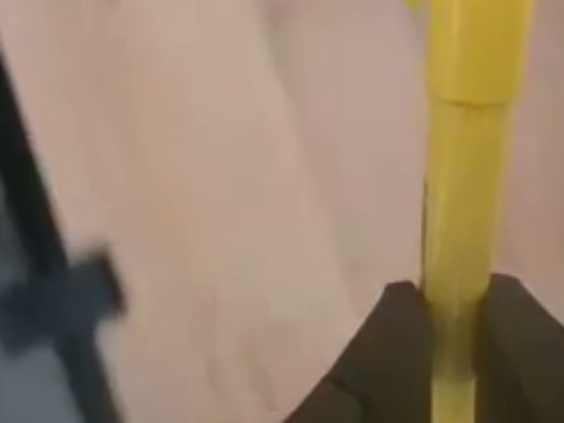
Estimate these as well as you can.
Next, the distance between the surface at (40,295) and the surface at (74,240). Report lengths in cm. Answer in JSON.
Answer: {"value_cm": 2.3}
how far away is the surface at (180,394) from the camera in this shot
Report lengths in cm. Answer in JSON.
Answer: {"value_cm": 27.8}
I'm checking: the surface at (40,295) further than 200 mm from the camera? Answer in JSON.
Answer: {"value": true}
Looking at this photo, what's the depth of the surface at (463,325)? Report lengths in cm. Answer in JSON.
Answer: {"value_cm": 9.2}
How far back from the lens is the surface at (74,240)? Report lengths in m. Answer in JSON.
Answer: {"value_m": 0.290}
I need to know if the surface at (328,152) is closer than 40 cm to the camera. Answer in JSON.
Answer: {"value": true}
